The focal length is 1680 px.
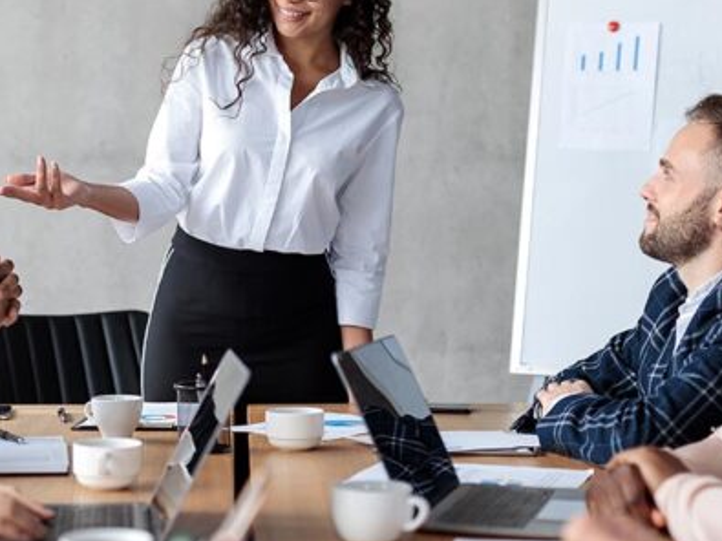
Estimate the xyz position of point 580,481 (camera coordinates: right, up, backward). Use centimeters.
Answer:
(34, -33, -266)

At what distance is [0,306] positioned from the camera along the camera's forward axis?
9.21ft

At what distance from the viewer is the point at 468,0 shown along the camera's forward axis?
18.1ft

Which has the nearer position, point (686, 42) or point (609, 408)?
point (609, 408)

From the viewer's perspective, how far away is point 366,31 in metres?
4.21

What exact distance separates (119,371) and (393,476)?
1.90 metres

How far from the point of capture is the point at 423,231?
557cm

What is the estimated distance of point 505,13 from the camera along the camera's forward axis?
5518mm

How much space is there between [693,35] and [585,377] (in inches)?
70.0

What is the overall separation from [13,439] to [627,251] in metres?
2.63

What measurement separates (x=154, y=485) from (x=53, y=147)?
3.08 m

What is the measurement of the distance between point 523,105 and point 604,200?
1.86ft

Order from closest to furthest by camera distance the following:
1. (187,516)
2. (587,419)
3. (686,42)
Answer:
(187,516) < (587,419) < (686,42)

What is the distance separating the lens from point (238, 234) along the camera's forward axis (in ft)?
13.4

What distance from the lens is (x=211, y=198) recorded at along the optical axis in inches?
161

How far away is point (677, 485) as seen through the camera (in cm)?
220

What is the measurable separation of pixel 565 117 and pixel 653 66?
0.31m

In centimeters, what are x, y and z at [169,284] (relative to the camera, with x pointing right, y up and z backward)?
(-47, -3, -410)

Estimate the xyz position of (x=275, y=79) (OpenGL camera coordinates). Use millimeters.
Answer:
(-212, 471, -4124)

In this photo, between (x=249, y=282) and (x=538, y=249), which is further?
(x=538, y=249)

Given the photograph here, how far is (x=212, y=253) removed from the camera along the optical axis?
4074 mm

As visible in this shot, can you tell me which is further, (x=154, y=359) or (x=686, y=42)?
(x=686, y=42)

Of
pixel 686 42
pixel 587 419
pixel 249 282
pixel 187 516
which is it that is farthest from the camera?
pixel 686 42
